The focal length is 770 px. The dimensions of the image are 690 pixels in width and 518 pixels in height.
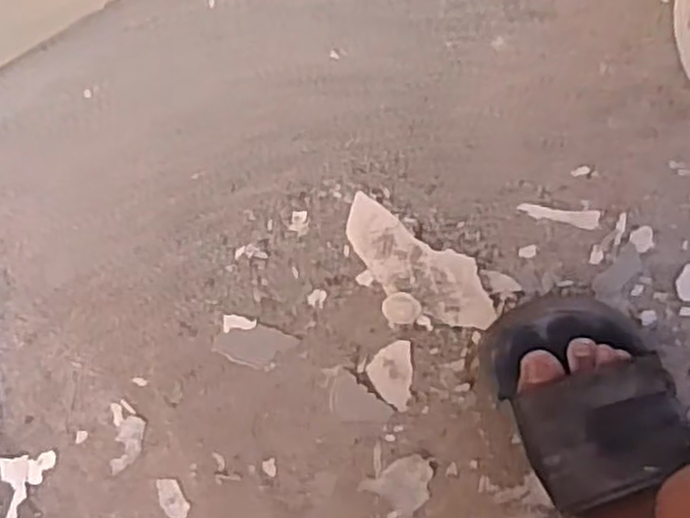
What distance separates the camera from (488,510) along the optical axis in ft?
1.874

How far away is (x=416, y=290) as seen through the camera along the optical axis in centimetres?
57.3

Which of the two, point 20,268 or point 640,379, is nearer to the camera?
point 640,379

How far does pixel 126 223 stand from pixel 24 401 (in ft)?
0.542

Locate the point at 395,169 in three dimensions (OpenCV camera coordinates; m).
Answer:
(0.035, -0.063, 0.572)

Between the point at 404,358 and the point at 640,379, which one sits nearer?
the point at 640,379

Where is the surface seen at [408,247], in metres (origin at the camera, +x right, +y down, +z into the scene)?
(0.045, -0.007, 0.573)

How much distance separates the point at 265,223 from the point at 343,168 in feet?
0.227

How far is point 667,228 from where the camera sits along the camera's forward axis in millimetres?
566

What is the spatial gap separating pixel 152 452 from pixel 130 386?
0.053 meters

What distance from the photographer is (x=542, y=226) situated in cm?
57.3

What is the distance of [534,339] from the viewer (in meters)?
0.543

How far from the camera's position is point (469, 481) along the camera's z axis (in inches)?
22.47

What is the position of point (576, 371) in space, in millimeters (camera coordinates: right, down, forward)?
(152, 77, 519)

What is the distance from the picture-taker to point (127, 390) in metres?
0.577

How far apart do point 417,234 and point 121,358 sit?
24.2cm

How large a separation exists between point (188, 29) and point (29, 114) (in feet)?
0.438

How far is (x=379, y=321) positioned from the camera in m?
0.574

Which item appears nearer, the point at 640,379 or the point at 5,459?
the point at 640,379

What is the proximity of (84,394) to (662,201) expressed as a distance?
449 mm

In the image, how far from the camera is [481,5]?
0.571 metres
